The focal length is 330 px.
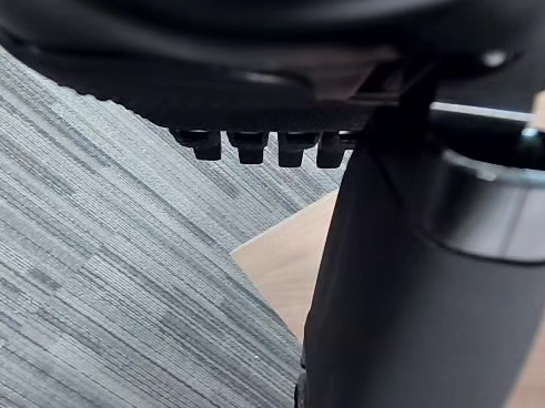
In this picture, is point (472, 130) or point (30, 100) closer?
point (472, 130)

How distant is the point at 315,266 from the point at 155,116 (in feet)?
1.319

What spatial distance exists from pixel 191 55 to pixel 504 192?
45mm

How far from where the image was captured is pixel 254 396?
598 mm

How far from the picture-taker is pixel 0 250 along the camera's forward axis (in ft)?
1.591

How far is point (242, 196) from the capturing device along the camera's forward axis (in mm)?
705

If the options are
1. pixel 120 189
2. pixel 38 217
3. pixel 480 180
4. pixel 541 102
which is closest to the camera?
pixel 480 180

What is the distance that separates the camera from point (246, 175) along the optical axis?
0.728m

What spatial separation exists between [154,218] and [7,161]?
237 mm

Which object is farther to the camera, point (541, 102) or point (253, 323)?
point (253, 323)

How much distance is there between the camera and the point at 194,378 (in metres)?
0.560

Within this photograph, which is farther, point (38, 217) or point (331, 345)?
point (38, 217)

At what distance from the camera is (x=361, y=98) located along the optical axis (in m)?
0.056

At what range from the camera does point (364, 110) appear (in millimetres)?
61

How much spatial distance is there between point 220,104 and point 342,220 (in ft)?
0.107

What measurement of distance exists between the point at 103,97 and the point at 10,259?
1.836ft

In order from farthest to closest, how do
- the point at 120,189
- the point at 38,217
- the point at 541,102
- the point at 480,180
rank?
the point at 120,189, the point at 38,217, the point at 541,102, the point at 480,180

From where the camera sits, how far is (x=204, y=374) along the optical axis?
570 millimetres

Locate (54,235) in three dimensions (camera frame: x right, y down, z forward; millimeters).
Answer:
(-342, 50, 522)

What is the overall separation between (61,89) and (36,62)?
66.0cm

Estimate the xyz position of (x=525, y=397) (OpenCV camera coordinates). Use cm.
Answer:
(26.4, 20.3, 34.1)

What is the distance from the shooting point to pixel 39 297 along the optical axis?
0.492m

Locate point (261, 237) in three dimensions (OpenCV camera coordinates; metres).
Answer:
(-0.018, 0.052, 0.508)
